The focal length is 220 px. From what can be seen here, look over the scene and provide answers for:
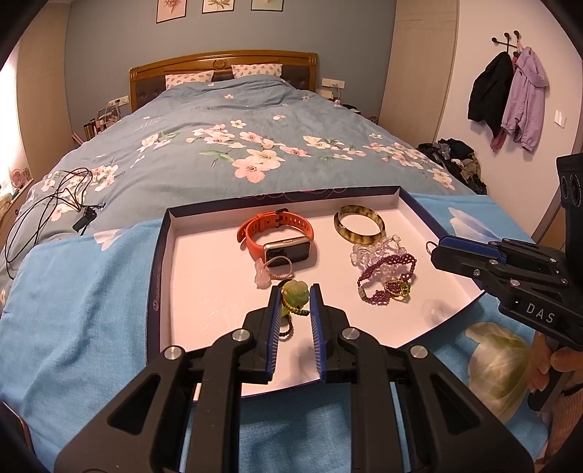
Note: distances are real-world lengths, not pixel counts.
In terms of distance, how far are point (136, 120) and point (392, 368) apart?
4.957 ft

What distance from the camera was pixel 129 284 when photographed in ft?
0.548

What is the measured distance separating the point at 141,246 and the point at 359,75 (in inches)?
101.01

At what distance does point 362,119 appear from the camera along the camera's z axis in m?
1.098

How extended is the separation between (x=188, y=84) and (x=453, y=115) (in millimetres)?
2179

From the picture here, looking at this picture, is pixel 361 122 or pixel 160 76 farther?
pixel 160 76

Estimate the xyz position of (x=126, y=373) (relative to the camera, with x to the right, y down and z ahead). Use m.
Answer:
(-0.126, 0.105, 0.109)

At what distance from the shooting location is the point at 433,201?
0.321 metres

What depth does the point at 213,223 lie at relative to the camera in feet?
0.760

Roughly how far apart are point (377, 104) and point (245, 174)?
8.105 ft

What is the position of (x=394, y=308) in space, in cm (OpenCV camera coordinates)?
(9.0, 6.6, 17.9)

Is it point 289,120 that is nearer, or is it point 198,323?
point 198,323

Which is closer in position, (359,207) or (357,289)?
(357,289)

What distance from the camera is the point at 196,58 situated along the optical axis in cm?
139.3

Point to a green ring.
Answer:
[294,295]

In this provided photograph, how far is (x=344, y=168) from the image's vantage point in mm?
546

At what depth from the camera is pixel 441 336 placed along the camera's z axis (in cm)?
15.6

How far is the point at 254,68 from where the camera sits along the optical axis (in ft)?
4.869
